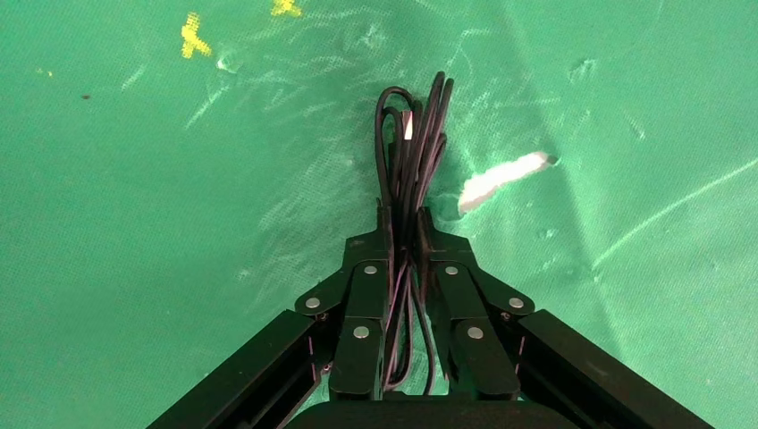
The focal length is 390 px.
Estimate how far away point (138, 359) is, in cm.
16.4
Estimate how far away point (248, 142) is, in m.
0.163
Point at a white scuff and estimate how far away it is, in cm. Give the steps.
Pixel: (500, 179)
Endpoints: (458, 201), (544, 152)
Size in pixels = sqrt((544 - 458)**2 + (201 - 152)**2) = 99 px
True size ~ 4.6 cm
Distance from the camera = focal length * true size / size in pixels = 390 * 4.6 / 99 = 18.1 cm
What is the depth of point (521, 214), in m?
0.176
